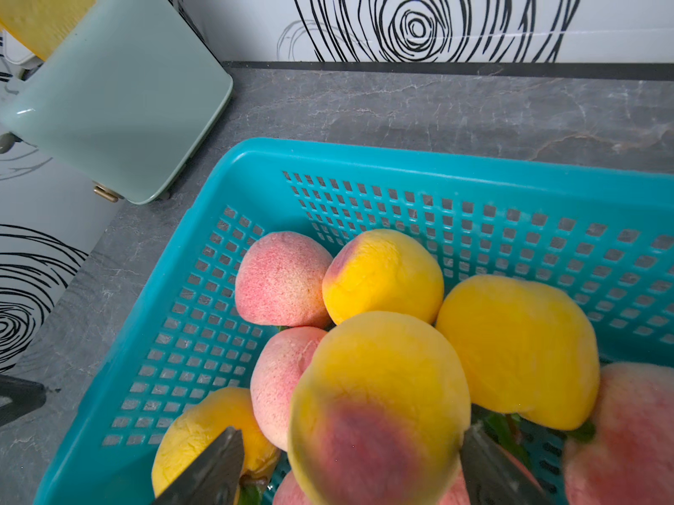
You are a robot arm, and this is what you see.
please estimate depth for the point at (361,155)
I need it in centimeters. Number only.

16.6

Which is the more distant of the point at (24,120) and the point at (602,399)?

point at (24,120)

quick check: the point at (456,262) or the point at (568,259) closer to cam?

point at (568,259)

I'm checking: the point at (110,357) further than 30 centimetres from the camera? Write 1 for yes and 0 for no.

0

